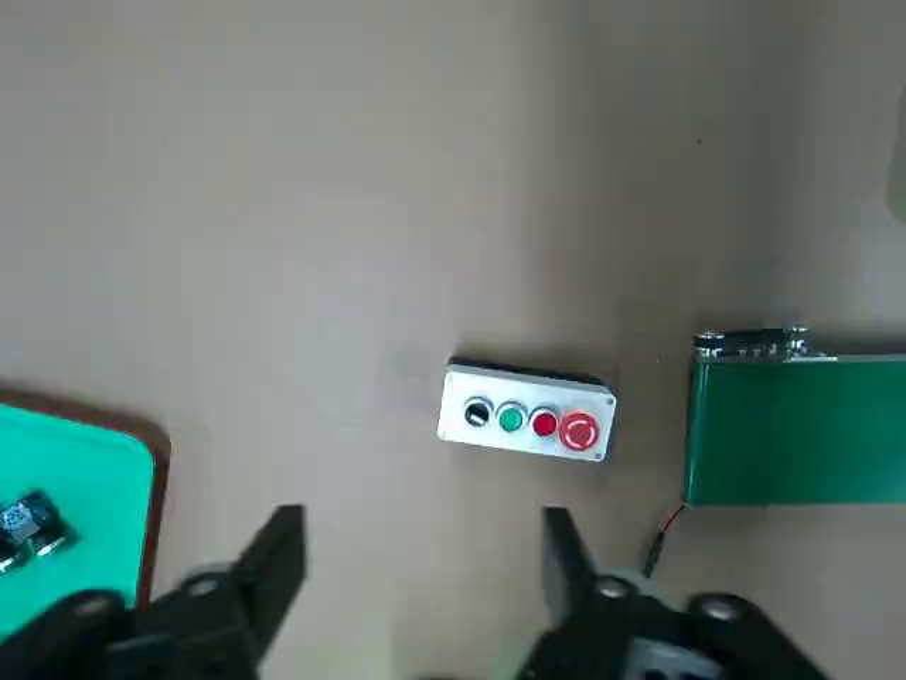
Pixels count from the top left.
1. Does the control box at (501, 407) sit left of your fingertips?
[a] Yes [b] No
[b] No
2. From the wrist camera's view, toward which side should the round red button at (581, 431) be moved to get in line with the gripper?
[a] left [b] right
[a] left
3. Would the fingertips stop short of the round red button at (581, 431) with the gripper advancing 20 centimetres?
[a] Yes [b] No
[a] Yes
